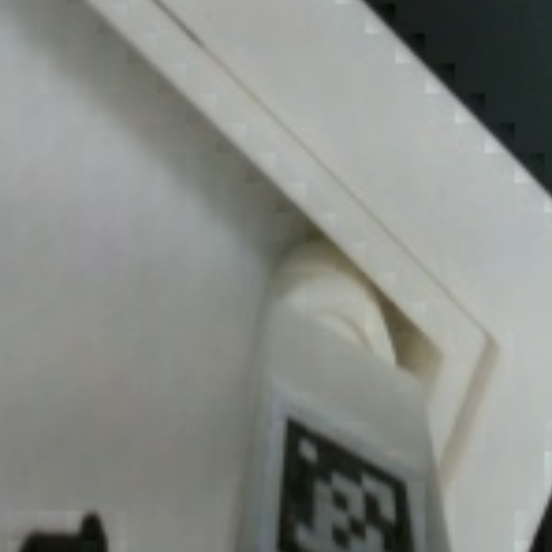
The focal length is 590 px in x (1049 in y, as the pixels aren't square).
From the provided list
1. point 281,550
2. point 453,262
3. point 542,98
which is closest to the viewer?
point 281,550

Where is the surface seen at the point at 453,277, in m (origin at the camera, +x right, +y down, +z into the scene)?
(0.038, 0.000, 0.125)

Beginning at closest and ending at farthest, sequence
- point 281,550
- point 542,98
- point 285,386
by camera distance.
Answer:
point 281,550 < point 285,386 < point 542,98

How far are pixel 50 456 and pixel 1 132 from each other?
0.161 ft

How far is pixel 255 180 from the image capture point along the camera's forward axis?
15.1 cm

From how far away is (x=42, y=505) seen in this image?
16.3 cm

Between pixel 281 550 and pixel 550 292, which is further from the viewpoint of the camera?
pixel 550 292

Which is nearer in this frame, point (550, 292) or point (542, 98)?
point (550, 292)

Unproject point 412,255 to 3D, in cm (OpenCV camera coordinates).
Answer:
(2.9, -0.2, 12.5)

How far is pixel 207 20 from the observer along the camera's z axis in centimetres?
12.1

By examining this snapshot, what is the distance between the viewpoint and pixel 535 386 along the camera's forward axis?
12.7 centimetres

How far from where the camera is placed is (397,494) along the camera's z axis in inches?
3.63

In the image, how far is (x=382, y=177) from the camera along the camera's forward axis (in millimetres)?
123

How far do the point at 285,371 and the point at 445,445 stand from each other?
4.6 centimetres

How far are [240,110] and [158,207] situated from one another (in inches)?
1.52

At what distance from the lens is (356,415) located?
102mm

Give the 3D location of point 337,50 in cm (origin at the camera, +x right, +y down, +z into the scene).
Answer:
(1.3, -2.6, 12.0)

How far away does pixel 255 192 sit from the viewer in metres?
0.151

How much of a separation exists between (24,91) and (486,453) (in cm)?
12.1

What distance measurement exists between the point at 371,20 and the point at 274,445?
5.7 cm

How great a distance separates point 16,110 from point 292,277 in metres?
0.074

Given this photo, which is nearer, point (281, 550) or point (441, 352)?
point (281, 550)

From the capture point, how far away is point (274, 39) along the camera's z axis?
0.397ft
